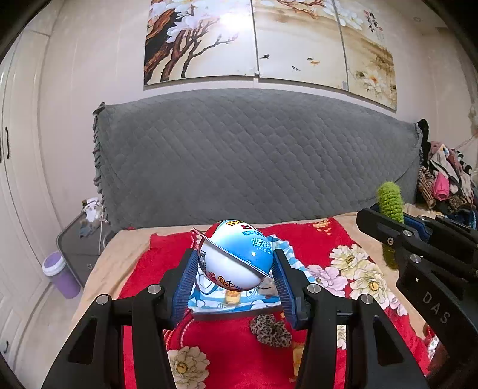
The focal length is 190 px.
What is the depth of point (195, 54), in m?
0.720
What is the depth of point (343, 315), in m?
0.060
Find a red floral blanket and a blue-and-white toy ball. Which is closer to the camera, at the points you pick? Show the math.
Red floral blanket: at (221, 354), depth ≈ 31.4 cm
Blue-and-white toy ball: at (236, 257), depth ≈ 9.8 cm
Comparison: 9.8 < 31.4
Closer to the camera: blue-and-white toy ball
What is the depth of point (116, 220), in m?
0.782
